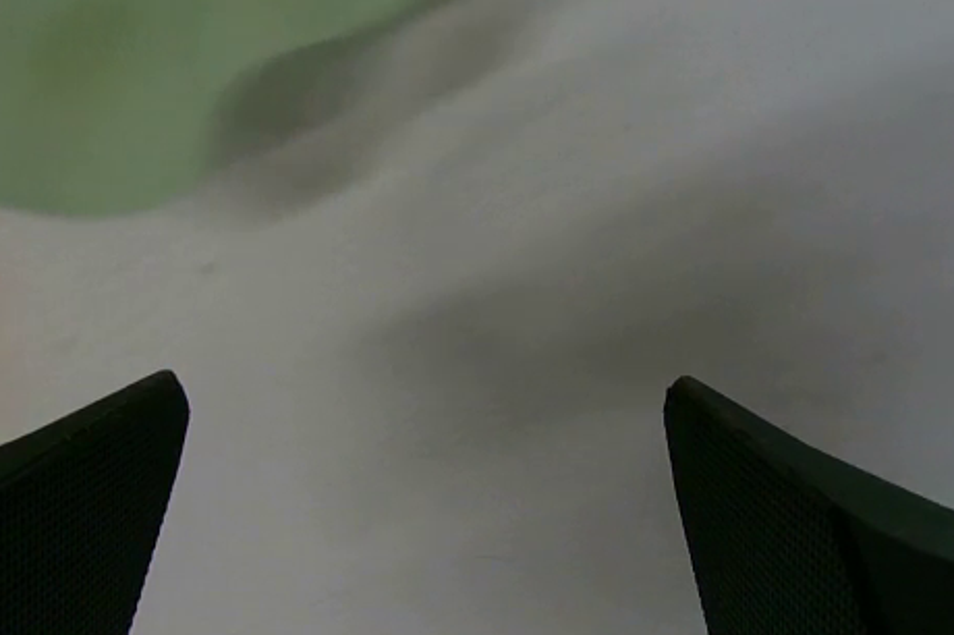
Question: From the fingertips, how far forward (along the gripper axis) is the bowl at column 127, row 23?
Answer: Around 8 cm

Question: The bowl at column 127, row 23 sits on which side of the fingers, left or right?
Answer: Left

